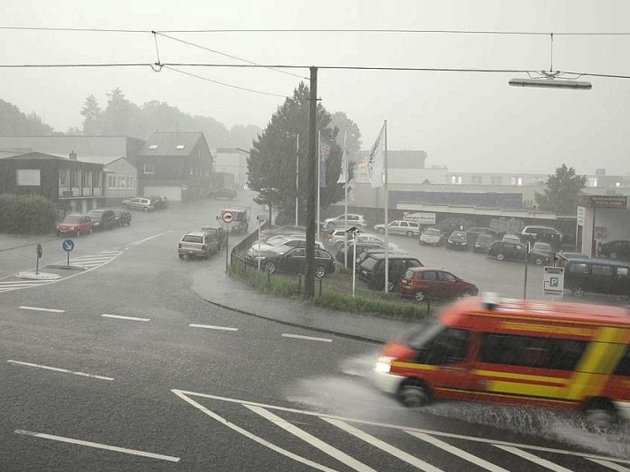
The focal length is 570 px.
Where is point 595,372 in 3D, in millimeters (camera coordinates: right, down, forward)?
(4547, 2213, 9342)

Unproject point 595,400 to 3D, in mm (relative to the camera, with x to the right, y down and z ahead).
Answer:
(4578, 2699, 9436)

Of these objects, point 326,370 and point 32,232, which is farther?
point 32,232

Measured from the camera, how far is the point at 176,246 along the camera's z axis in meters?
34.1

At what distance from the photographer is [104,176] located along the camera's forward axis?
189 ft

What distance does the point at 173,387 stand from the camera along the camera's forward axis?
10.8 m

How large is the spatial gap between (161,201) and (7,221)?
82.4 ft

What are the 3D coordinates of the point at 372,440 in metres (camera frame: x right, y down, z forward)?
(0.87, 3.13, 8.78)

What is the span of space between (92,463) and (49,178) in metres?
44.1

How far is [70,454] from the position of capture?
792 cm

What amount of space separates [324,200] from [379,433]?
37.0m

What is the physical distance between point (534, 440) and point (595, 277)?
1844 cm

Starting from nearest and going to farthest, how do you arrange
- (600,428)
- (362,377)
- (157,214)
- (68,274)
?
(600,428) → (362,377) → (68,274) → (157,214)

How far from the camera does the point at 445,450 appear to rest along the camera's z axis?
8.53 meters

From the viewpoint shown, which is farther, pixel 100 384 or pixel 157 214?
pixel 157 214

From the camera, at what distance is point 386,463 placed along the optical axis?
801cm

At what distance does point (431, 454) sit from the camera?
27.4 feet

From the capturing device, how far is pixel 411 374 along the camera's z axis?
10.0m

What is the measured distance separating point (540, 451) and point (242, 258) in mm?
18589

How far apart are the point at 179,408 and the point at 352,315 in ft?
29.1

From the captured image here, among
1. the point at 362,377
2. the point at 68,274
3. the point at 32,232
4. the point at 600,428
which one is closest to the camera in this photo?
the point at 600,428

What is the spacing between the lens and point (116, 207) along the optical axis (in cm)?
6065

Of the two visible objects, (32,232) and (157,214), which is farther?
(157,214)
